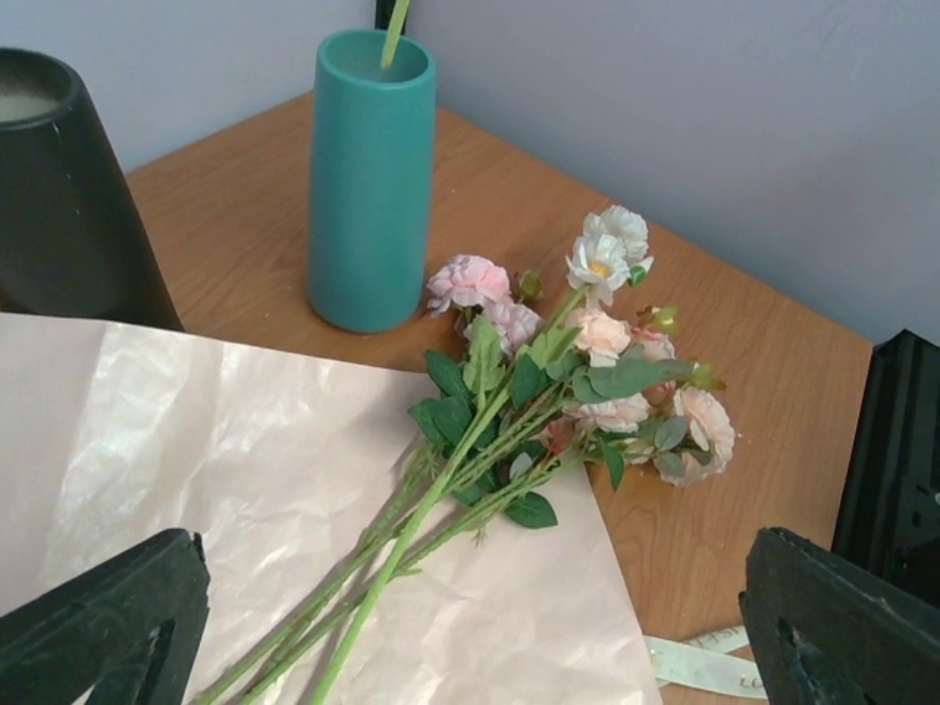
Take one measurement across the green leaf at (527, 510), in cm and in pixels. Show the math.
Physical size ≈ 3.5 cm
Endpoints: (505, 510), (552, 510)
Apparent size = 552 − 505 = 47 px
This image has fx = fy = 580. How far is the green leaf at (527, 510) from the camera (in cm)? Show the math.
Depth = focal length × physical size / apparent size = 580 × 3.5 / 47 = 43.2 cm
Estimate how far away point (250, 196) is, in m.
0.564
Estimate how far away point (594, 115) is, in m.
0.681
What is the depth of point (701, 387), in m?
0.465
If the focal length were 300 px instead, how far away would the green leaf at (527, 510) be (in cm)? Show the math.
Depth = focal length × physical size / apparent size = 300 × 3.5 / 47 = 22.3 cm
